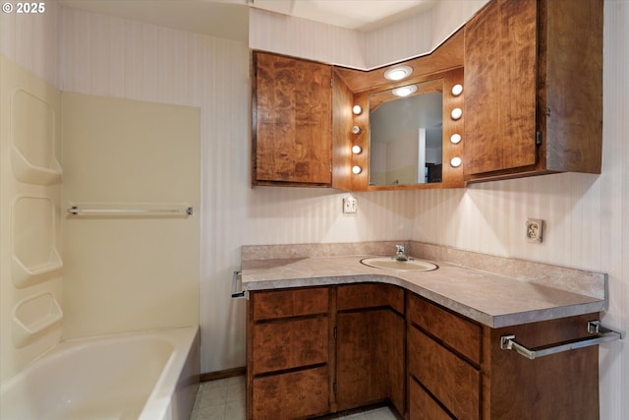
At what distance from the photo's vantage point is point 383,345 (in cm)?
155

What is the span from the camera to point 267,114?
159 cm

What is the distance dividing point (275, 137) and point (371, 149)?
0.71 metres

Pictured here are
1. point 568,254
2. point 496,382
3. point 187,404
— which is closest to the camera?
point 496,382

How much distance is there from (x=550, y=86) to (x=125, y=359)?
99.5 inches

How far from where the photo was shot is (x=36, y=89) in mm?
1416

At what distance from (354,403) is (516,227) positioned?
1323 mm

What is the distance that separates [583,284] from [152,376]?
225cm

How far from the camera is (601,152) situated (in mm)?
1091

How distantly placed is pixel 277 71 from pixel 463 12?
3.30 feet

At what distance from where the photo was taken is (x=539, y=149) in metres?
1.04

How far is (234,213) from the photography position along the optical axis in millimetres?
1906

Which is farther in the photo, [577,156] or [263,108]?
[263,108]

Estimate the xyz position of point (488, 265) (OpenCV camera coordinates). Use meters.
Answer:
(1.02, 0.32, 1.56)

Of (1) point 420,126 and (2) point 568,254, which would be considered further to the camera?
(1) point 420,126

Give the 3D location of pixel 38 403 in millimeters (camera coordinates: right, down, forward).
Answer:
(-1385, 973, 1343)

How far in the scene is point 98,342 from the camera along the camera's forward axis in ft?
5.28

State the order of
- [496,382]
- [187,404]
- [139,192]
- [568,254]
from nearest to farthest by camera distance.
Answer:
[496,382]
[568,254]
[187,404]
[139,192]

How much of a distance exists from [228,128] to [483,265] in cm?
188

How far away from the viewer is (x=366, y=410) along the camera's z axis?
1.58m

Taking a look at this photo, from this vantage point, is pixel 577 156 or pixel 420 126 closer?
pixel 577 156

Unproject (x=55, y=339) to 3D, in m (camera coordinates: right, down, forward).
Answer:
(-1.53, 0.77, 1.58)

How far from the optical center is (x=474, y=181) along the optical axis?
4.63 feet
